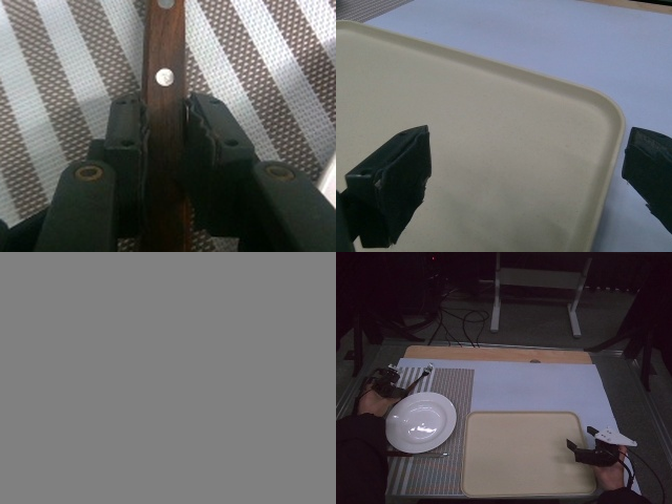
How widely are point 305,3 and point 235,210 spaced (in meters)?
0.088

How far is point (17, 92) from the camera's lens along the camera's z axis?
113mm

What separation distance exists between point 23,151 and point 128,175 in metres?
0.054

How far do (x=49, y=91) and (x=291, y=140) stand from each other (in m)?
0.088

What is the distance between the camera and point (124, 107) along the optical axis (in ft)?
0.298

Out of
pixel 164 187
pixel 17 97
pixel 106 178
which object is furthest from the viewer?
pixel 17 97

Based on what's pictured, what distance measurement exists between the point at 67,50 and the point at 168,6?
0.134 ft

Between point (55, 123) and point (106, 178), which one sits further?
point (55, 123)

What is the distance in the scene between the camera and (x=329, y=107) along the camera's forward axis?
0.402 feet

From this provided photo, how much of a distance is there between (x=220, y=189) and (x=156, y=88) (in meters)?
0.035

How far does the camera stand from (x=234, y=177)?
7.8cm

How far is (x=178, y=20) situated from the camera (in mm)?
102

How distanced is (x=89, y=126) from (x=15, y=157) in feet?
0.092

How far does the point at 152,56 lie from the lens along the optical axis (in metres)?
0.098

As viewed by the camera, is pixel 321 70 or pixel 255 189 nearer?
pixel 255 189

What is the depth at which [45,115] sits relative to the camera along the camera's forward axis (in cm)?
11.3

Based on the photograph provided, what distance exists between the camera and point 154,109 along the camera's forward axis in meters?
0.095

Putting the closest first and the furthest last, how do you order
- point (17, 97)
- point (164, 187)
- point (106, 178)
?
point (106, 178) → point (164, 187) → point (17, 97)

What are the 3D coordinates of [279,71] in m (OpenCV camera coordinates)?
(0.040, -0.020, 0.122)

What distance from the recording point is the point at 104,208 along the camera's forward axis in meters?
0.062

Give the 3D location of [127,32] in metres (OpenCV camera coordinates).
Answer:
(-0.015, -0.035, 0.119)

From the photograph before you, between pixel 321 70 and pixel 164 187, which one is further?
pixel 321 70

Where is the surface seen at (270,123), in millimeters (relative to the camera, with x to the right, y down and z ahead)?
(36, -1, 120)
